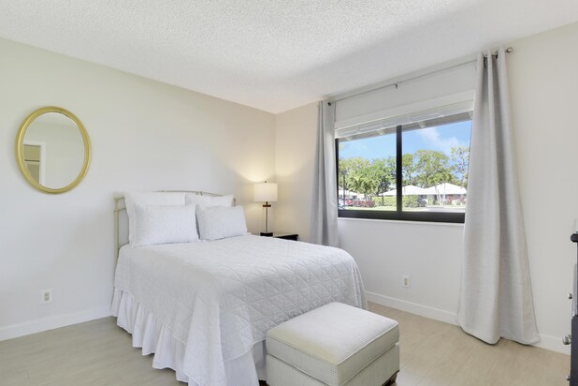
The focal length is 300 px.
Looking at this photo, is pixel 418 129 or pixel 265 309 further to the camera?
pixel 418 129

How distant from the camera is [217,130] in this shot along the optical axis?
12.5ft

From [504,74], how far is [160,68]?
3.07 metres

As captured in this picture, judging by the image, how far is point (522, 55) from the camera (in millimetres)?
2484

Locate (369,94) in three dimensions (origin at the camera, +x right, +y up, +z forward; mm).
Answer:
(916, 1120, 3442)

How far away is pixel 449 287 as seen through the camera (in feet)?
9.32

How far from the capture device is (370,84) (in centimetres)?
341

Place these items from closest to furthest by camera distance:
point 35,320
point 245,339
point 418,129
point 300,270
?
point 245,339, point 300,270, point 35,320, point 418,129

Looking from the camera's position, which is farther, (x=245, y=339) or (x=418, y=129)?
(x=418, y=129)

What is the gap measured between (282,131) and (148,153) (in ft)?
6.28

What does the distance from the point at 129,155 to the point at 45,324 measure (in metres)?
1.66

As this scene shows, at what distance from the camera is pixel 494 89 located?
8.37 ft

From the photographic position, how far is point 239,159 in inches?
159

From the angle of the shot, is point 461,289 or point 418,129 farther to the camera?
point 418,129

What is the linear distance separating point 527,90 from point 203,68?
9.31ft

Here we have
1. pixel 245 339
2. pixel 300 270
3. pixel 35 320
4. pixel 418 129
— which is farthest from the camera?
pixel 418 129

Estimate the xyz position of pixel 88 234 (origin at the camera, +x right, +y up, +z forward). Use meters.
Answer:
(-1.88, -0.39, 2.80)

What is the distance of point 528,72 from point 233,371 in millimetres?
3081

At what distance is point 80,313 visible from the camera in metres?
2.72

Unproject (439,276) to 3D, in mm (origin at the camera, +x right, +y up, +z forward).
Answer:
(1437, -803, 2906)

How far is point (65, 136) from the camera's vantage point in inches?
106

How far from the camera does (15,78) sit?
247 centimetres

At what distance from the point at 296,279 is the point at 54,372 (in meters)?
1.70
